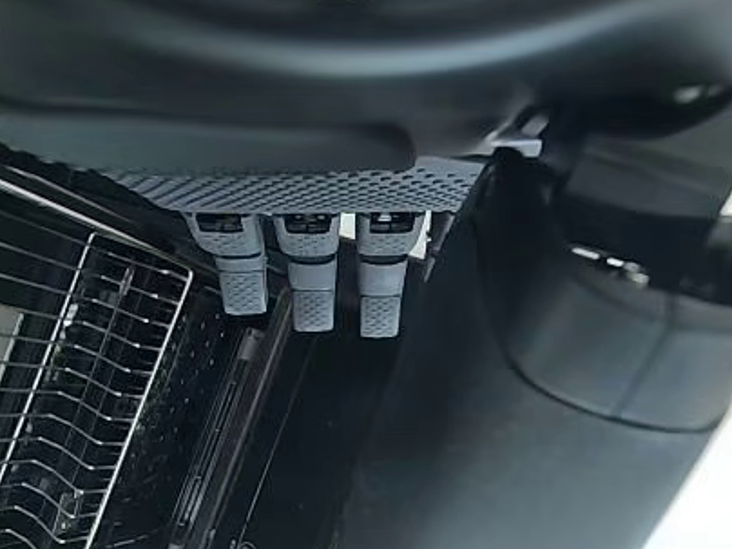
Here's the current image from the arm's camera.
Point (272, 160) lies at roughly 6.8cm from the camera.
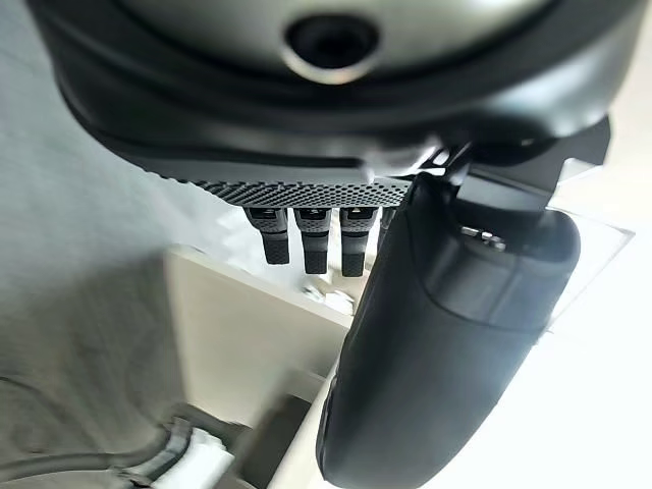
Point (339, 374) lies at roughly 7.4cm from the camera.
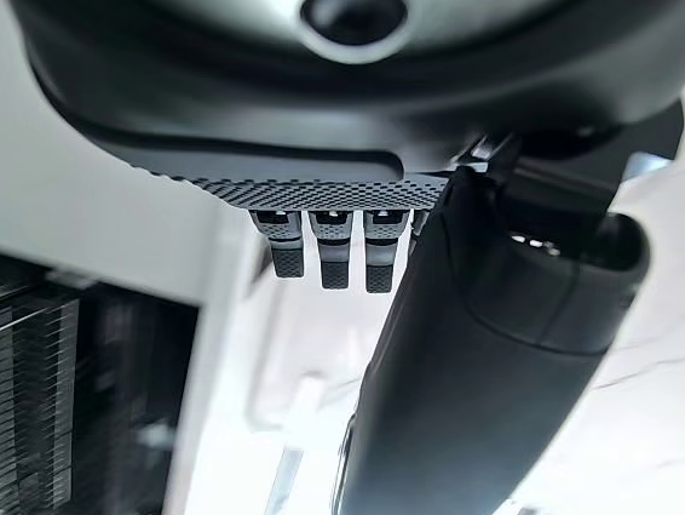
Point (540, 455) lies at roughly 5.8cm from the camera.
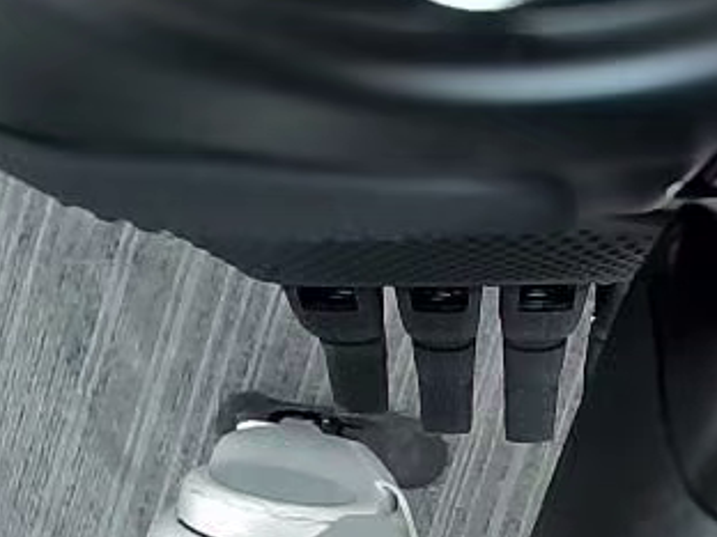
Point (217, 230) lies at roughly 7.1cm from the camera.
